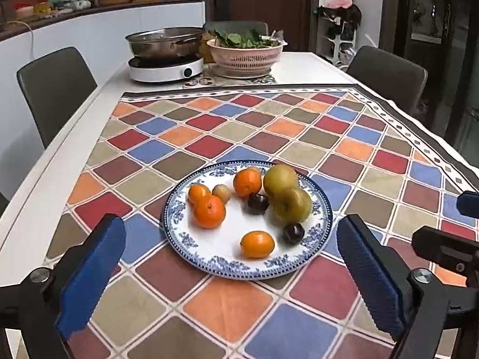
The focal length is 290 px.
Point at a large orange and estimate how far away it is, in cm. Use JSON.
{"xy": [209, 212], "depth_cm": 33.1}
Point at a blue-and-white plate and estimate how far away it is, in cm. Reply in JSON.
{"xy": [215, 252], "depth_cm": 30.5}
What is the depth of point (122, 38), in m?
1.846
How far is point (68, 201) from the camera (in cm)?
38.0
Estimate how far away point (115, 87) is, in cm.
85.0
